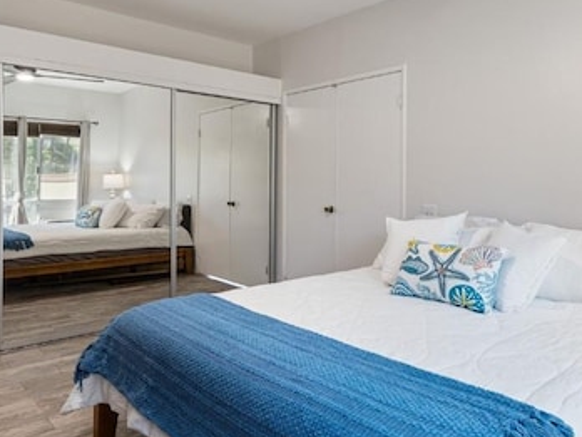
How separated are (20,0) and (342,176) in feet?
9.39

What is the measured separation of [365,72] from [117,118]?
204 cm

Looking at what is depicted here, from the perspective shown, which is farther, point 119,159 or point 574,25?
point 119,159

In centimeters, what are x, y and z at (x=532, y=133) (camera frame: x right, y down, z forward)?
(150, -53, 276)

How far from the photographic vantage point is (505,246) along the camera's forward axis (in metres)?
2.27

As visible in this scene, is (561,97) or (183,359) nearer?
(183,359)

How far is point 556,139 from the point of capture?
264 centimetres

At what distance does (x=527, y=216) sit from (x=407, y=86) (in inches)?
53.8

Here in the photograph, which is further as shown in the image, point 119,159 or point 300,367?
point 119,159

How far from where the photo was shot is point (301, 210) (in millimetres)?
4680

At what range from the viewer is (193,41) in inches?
195

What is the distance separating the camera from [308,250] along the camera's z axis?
15.1ft

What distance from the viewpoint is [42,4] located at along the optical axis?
13.7 ft

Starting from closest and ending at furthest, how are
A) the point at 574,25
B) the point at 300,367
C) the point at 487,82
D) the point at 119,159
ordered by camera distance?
the point at 300,367 → the point at 574,25 → the point at 487,82 → the point at 119,159

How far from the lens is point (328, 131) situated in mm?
4309

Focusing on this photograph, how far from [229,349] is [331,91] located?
305 centimetres

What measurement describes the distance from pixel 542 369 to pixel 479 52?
2.33m

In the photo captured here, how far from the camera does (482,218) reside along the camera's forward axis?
288cm

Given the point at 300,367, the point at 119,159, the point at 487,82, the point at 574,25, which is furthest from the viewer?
the point at 119,159

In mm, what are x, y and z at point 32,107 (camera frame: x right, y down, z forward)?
(-1803, -809, 3790)

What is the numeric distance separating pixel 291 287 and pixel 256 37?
329 centimetres

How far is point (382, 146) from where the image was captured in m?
3.78

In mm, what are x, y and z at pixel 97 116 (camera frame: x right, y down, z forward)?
(-1482, -824, 4097)
